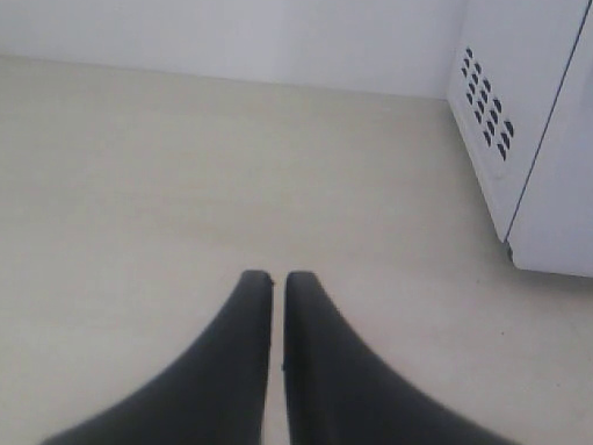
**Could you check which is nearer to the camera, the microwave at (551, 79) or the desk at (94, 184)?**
The nearer one is the microwave.

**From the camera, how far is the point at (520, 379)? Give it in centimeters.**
35.0 cm or so.

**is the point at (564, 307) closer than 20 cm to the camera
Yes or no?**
no

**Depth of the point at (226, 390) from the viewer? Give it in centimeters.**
7.2 cm from the camera.

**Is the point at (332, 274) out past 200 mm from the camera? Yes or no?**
yes

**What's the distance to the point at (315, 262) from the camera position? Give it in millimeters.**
The depth is 421 mm.

